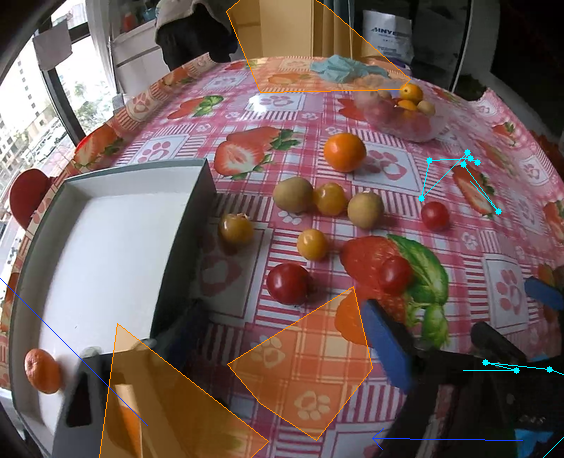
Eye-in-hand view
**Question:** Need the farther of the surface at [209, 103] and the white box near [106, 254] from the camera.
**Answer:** The surface at [209, 103]

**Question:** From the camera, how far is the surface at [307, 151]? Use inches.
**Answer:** 7.5 inches

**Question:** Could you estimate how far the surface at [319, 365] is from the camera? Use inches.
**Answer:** 4.1 inches

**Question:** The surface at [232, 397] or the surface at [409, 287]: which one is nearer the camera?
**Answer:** The surface at [232, 397]

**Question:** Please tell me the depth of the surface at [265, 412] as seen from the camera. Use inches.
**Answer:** 3.6 inches

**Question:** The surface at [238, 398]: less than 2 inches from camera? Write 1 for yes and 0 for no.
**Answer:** 0

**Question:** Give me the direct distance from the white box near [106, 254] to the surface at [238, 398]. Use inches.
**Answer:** 5.9 inches

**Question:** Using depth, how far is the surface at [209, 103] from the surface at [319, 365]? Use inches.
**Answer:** 13.7 inches

